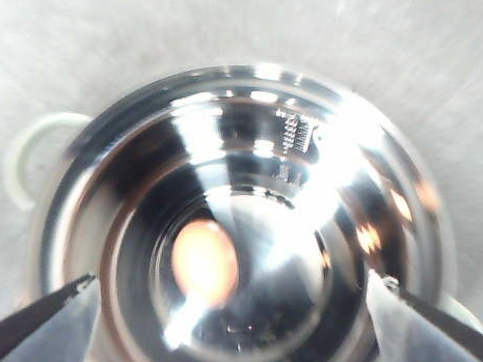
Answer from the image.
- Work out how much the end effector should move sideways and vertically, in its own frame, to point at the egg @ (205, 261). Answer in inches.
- left by 1 in; down by 4 in
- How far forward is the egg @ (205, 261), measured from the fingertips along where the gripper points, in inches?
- 8 in
